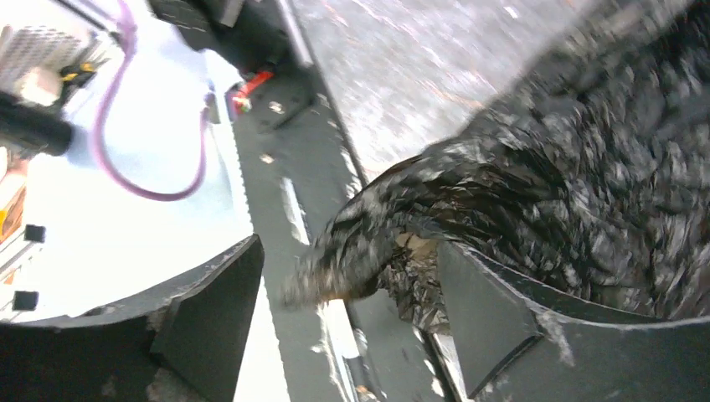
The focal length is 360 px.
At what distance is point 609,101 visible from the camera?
16.8cm

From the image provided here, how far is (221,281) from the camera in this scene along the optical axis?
10.2 centimetres

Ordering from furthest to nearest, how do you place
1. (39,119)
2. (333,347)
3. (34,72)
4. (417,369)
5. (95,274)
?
(34,72)
(39,119)
(95,274)
(333,347)
(417,369)

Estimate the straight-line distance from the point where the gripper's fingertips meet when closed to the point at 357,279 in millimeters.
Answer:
43

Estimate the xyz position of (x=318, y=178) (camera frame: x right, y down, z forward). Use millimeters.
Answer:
(-31, -21, 320)

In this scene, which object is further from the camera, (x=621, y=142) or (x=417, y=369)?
(x=417, y=369)

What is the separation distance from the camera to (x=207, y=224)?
1.231 ft

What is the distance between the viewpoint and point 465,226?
17.9cm

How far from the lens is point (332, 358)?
261mm

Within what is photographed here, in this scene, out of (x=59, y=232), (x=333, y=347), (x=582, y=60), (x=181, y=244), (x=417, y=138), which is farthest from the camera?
(x=59, y=232)

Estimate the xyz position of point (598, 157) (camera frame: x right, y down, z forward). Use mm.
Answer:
(108, -20, 158)

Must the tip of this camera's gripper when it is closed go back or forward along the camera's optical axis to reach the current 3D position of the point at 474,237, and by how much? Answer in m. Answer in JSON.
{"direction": "forward", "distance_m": 0.029}

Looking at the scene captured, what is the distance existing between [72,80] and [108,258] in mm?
462

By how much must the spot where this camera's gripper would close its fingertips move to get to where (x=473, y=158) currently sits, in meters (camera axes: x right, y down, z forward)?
(0.056, -0.036, 0.014)

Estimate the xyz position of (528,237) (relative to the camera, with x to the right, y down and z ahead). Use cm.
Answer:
(8.4, 1.7, 17.1)

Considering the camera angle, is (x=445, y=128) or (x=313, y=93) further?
(x=313, y=93)

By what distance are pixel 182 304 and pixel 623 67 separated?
0.690ft

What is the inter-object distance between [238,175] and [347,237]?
0.738ft

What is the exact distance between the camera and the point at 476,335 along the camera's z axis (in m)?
0.105

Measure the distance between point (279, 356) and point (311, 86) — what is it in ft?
0.818

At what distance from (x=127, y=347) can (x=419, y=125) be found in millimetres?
260

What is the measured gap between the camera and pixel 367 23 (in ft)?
1.162

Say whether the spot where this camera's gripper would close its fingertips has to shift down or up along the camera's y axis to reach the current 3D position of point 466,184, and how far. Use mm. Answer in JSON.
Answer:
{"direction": "up", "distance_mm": 25}

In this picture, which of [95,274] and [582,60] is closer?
[582,60]

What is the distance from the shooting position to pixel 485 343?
9.8 centimetres

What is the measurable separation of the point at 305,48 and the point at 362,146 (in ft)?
0.500

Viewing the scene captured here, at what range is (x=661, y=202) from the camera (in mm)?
145
